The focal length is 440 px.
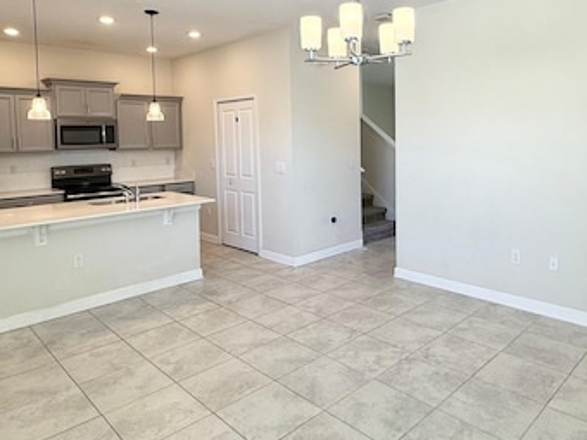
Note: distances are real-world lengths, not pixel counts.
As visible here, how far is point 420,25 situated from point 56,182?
5.14m

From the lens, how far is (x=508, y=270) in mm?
3988

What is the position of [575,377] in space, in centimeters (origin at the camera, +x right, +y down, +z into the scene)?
(182, 98, 289)

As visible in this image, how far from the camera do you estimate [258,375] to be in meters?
3.10

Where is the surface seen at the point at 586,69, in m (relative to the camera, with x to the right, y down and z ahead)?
(2.31, -1.19, 3.17)

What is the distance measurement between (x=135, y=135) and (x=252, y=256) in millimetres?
2603

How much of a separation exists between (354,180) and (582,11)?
11.3 ft

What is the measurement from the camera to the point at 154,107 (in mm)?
4676

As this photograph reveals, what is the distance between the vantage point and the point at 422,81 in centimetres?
426

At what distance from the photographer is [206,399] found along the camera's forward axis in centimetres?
288

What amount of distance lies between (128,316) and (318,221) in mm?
2427

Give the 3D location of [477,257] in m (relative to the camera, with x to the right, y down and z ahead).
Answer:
(1.77, 0.33, 4.20)

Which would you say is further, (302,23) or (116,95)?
(116,95)

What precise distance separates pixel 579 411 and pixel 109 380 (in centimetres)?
284

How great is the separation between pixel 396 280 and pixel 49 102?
4846 mm

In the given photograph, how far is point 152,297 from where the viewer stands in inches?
183

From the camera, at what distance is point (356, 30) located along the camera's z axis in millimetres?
2235

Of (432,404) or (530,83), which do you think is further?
(530,83)

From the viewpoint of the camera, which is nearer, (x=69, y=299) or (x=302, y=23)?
(x=302, y=23)

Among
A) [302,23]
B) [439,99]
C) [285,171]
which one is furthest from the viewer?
[285,171]

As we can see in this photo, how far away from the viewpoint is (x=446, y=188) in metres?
4.30

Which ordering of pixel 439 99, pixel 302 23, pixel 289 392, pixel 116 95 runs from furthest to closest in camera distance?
pixel 116 95 → pixel 439 99 → pixel 289 392 → pixel 302 23

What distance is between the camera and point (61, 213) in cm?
430
